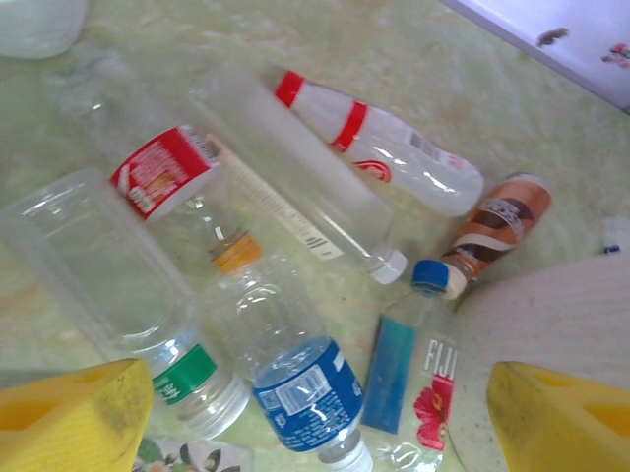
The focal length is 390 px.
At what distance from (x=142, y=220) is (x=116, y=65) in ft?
0.321

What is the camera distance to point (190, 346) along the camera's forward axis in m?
0.216

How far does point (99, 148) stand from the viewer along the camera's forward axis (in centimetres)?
22.3

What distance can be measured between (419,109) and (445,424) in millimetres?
317

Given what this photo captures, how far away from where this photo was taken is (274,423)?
0.238 m

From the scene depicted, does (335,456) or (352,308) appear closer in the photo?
(335,456)

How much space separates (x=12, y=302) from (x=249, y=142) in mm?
170

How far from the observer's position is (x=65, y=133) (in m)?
0.253

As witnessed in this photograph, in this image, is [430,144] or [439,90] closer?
[430,144]

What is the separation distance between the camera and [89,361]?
23.3 cm

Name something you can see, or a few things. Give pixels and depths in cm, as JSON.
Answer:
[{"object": "loose bottles", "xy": [274, 307], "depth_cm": 23.3}, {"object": "blue-label bottle", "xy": [300, 383], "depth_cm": 22.9}]

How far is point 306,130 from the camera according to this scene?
279 millimetres

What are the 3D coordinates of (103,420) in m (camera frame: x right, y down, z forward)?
(-0.041, 0.036, 0.075)

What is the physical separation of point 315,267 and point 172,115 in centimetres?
15.7

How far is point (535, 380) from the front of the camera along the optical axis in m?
0.078

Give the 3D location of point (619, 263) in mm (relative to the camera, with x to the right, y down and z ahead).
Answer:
(220, 20, 277)

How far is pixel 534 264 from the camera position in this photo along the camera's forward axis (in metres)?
0.469

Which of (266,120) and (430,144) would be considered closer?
(266,120)
